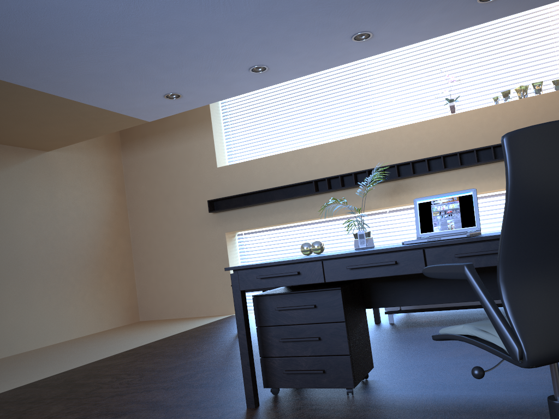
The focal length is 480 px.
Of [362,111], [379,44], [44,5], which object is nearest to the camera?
[44,5]

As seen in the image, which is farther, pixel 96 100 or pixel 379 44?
pixel 96 100

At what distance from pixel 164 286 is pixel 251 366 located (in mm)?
6145

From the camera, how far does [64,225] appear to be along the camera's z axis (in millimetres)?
7859

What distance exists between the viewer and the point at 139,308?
359 inches

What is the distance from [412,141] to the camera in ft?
22.8

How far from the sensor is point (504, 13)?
4849 mm

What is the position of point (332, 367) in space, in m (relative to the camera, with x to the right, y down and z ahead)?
(0.33, 0.90, 3.01)

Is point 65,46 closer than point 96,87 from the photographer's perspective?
Yes

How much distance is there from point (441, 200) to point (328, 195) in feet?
14.8

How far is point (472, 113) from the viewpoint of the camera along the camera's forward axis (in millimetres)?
6625

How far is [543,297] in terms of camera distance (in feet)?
4.64

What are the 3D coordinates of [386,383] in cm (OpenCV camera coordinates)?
(70, 106, 318)

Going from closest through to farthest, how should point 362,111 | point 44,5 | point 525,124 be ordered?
1. point 44,5
2. point 525,124
3. point 362,111

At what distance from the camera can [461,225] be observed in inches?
115

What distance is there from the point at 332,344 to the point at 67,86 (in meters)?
4.12

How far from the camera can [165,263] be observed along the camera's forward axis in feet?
29.0

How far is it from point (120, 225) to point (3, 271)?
2.48 meters

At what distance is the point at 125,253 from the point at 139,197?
1.09m

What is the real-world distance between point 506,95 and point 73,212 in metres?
6.83

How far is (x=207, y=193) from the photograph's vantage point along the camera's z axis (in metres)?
8.46

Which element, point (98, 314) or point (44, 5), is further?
point (98, 314)

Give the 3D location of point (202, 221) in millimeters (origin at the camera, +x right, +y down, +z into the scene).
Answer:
(-1358, -8, 8509)
